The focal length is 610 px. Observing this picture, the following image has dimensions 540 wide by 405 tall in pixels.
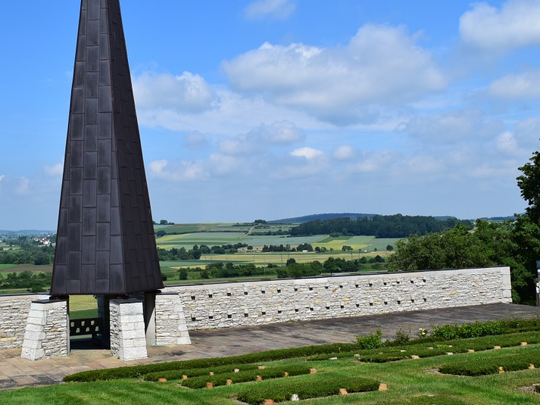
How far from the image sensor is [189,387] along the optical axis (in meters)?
11.2

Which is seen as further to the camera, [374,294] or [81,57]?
[374,294]

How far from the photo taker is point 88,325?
66.6 ft

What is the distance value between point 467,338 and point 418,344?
5.02 feet

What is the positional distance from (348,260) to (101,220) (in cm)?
5179

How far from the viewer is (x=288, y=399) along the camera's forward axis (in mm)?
9756

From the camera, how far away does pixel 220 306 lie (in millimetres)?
21035

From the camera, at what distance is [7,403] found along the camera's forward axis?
10307 mm

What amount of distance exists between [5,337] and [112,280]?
4.08 m

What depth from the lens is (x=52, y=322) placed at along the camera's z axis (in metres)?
16.1

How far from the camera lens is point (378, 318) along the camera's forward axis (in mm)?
23120

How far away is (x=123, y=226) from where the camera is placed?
55.5ft

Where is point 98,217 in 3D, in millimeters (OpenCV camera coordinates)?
(-4877, 440, 16862)

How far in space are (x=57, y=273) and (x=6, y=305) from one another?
2.25 m

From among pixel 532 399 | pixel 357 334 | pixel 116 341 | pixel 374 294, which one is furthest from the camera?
pixel 374 294

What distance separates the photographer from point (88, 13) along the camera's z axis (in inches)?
686

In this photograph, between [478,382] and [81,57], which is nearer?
[478,382]

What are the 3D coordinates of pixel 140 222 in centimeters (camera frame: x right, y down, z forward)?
(-385, 61, 1771)

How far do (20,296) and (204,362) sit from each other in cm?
715

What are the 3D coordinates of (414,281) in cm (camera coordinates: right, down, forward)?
(559, 309, 2516)

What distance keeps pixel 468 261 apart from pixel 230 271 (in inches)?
1053

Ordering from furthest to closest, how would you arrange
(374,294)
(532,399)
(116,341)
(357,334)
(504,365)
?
(374,294)
(357,334)
(116,341)
(504,365)
(532,399)

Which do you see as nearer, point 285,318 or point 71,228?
point 71,228
